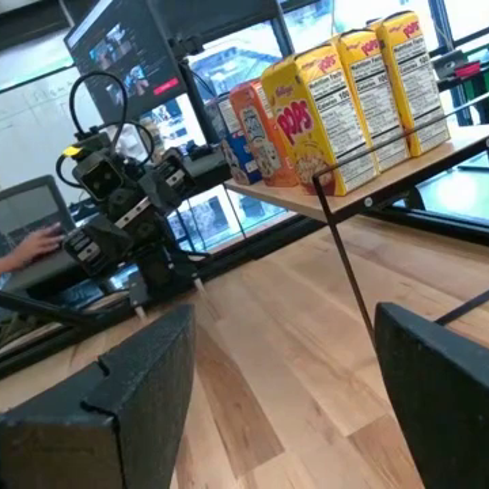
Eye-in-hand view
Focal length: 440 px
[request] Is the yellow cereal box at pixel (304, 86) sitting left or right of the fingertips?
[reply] Right.
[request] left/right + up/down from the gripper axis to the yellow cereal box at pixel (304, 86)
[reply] Right 0.034 metres, then up 0.051 metres.
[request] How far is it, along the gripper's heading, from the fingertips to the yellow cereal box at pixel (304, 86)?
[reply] 0.285 metres.
